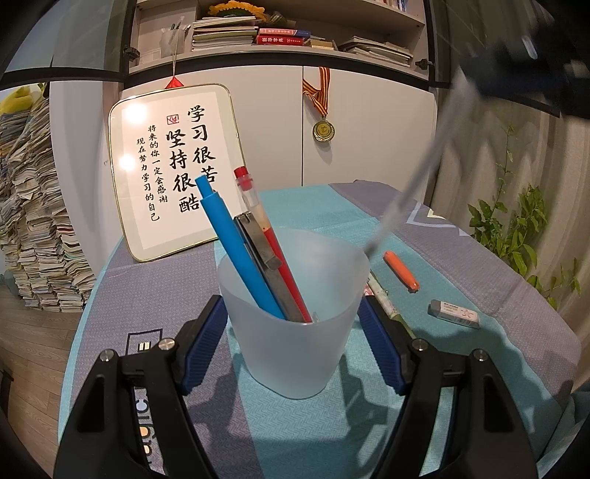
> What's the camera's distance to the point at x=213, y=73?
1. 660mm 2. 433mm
2.
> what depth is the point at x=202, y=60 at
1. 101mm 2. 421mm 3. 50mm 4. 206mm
2.
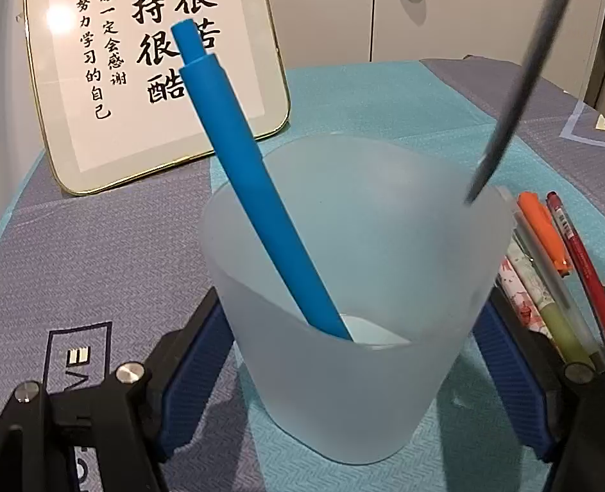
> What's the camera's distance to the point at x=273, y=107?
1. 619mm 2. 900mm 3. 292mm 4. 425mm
3.
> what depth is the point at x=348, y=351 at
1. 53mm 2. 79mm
2.
